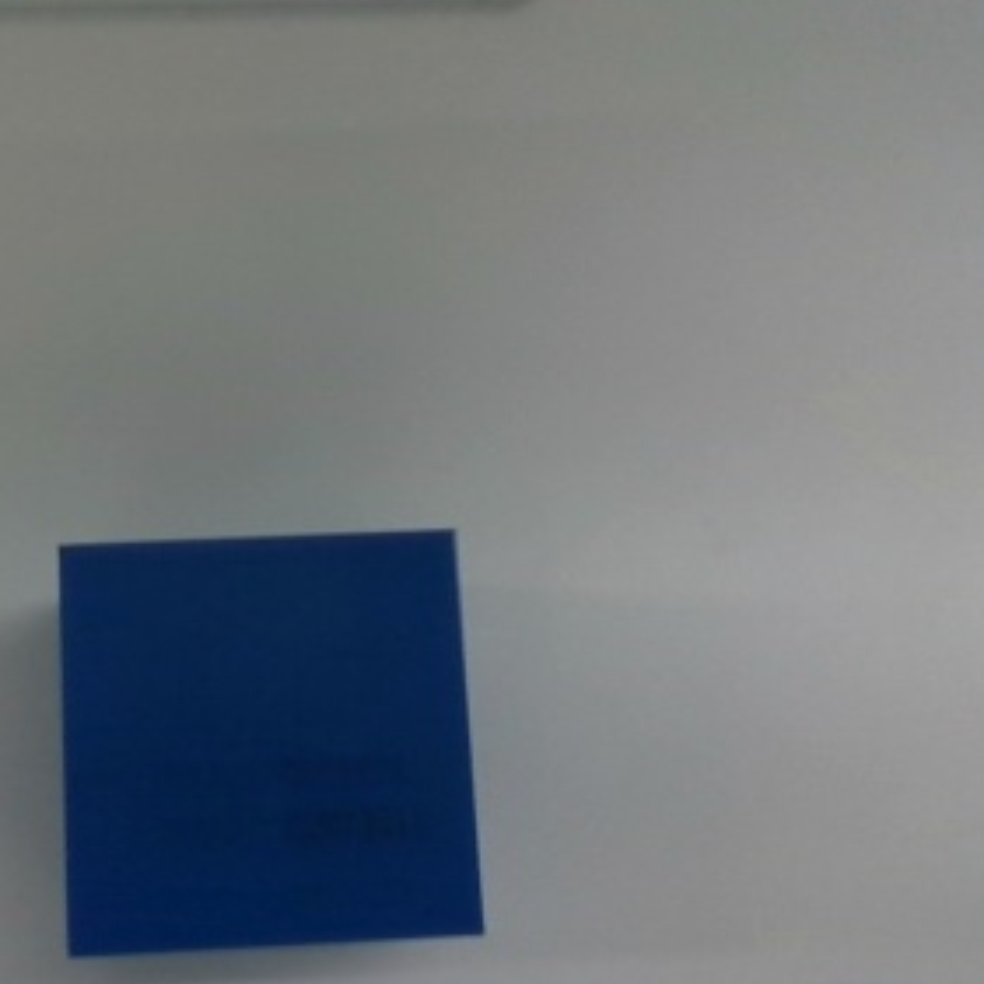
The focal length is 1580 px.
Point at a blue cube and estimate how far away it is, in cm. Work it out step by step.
Location: (267, 765)
Edge pixels: (260, 541), (276, 943)
Span in the image = √((276 - 260)² + (943 - 541)²) = 402 px
Physical span ≈ 5.0 cm
Distance from the camera = focal length × physical span / span in the image = 1580 × 5.0 / 402 = 19.7 cm
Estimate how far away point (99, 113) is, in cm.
25.8
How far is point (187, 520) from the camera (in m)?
0.249
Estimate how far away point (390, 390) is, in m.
0.251
